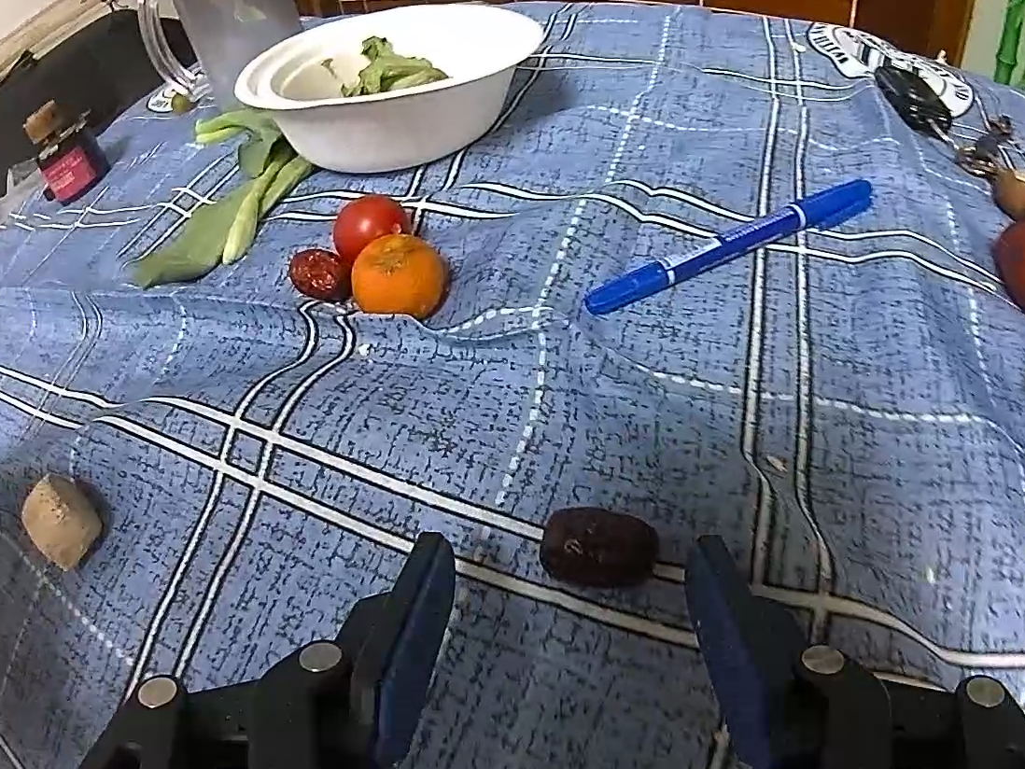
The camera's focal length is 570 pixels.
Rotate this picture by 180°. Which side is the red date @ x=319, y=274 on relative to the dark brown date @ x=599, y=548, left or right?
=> Right.
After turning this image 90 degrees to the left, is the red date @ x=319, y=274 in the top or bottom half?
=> Bottom.
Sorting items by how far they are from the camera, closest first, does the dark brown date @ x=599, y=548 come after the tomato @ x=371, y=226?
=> No.
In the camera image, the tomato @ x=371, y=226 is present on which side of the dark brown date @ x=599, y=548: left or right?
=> Left.
